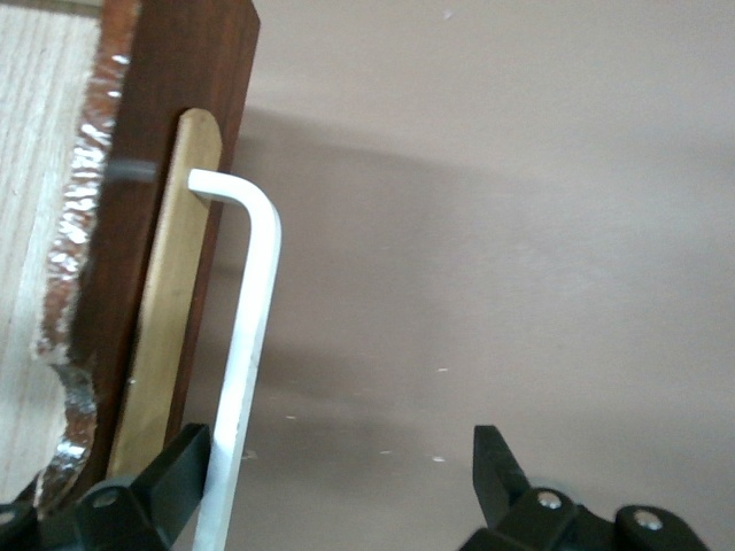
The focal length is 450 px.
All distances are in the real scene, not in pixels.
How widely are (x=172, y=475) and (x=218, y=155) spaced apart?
109 mm

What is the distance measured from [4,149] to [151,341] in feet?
0.425

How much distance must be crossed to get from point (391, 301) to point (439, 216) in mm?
64

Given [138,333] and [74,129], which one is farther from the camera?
[74,129]

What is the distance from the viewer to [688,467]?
0.870ft

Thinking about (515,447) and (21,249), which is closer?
(21,249)

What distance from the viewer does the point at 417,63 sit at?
0.299 meters

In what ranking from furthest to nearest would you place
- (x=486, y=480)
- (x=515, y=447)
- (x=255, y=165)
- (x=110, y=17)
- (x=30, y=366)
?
(x=255, y=165) > (x=515, y=447) > (x=30, y=366) > (x=486, y=480) > (x=110, y=17)

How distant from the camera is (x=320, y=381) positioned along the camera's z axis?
28.8 cm

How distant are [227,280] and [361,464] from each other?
148mm

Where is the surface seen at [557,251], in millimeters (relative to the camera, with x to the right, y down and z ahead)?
(118, -18, 281)

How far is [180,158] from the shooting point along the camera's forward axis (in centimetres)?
14.1

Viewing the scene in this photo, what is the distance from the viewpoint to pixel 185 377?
16.7 centimetres

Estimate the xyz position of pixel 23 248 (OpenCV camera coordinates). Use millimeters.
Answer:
(-150, -14, 190)

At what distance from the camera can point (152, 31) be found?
0.399 feet

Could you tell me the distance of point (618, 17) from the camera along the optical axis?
0.289 metres

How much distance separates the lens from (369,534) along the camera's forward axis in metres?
0.278
